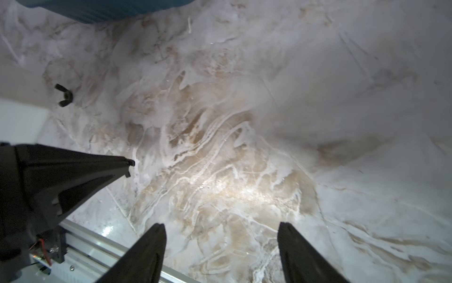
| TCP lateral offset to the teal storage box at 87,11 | Left by 6 inches. |
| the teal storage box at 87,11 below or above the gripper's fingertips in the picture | Above. |
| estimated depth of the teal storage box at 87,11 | 7 inches. |
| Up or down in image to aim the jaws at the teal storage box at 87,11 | Up. |
